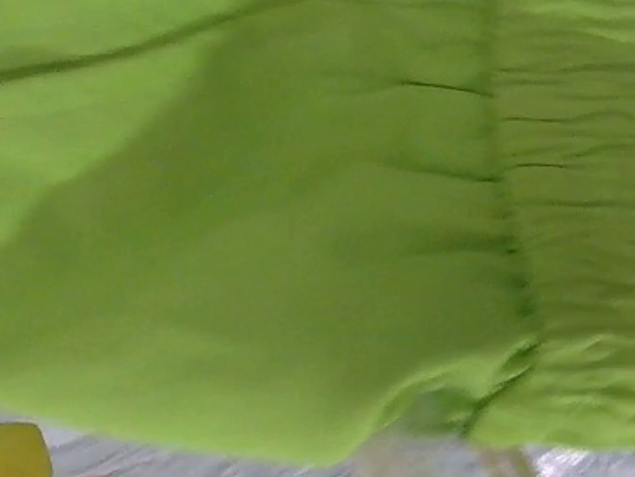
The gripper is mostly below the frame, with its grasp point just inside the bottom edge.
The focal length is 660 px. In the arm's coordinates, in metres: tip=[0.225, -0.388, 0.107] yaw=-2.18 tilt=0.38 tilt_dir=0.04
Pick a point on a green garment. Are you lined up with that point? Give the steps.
Green garment: pixel (252, 133)
Where the gripper would land: (410, 367)
Offset right in the image ~ -0.036 m
Offset up in the image ~ 0.045 m
Image right, in the arm's axes = (cos(yaw), sin(yaw)) = (cos(-2.18), sin(-2.18)) = (-0.572, -0.820)
Image up, in the arm's axes = (-sin(yaw), cos(yaw)) = (0.820, -0.572)
Move = offset right * image right + offset up * image up = -0.036 * (-0.572, -0.820) + 0.045 * (0.820, -0.572) = (0.057, 0.004) m
Goal = tip + move = (0.225, -0.388) + (0.057, 0.004) = (0.282, -0.384) m
Length of the move = sqrt(0.057**2 + 0.004**2) = 0.057 m
Lined up (within 0.02 m)? 0.057 >= 0.02, so no
